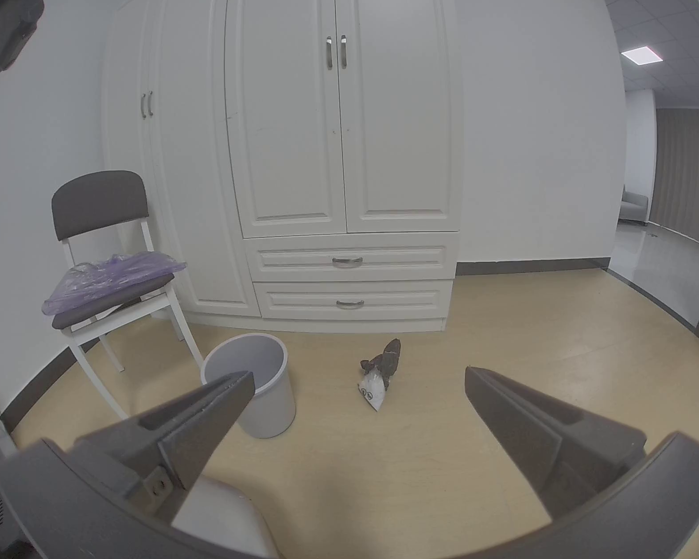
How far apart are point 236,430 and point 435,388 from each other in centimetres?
64.1

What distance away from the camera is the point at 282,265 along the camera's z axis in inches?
33.81

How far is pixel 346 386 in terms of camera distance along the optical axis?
75.0 cm

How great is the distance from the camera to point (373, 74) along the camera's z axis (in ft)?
1.76

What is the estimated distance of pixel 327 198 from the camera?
2.407 ft

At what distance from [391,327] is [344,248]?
0.40 meters

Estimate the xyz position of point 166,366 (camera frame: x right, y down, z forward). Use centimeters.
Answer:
(-78.3, 38.6, 80.1)

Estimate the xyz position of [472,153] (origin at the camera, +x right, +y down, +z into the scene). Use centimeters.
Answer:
(70.2, -70.0, 108.2)

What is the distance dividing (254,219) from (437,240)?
2.182ft

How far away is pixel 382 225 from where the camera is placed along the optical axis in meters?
0.76

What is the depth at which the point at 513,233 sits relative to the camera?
1.27 meters

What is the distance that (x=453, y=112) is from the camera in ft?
1.86

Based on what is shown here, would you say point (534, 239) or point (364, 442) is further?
point (534, 239)

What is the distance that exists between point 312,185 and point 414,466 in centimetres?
87.2

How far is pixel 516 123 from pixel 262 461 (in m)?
1.89

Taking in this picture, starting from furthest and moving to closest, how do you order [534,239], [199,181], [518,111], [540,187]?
1. [534,239]
2. [540,187]
3. [518,111]
4. [199,181]

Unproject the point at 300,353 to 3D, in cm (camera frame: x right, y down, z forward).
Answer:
(-19.6, 29.8, 90.1)

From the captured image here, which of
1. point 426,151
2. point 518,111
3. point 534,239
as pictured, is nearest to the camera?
point 426,151

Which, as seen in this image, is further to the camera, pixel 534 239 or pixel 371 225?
pixel 534 239

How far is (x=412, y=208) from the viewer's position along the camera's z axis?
72.5 centimetres

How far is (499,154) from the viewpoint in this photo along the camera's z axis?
1060 mm

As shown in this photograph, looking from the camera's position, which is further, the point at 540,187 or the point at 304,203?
the point at 540,187

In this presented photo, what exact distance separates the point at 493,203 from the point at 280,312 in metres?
1.33
